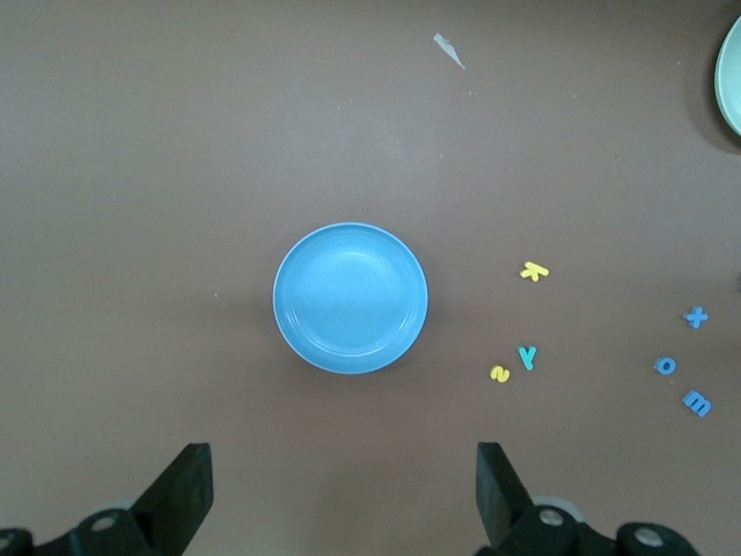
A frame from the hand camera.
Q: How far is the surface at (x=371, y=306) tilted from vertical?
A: 89°
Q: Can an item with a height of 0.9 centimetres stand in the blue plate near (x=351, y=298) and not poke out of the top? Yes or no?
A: yes
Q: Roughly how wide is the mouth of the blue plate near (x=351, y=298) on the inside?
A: 18.5 centimetres
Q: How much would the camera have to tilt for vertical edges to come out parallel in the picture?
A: 82°
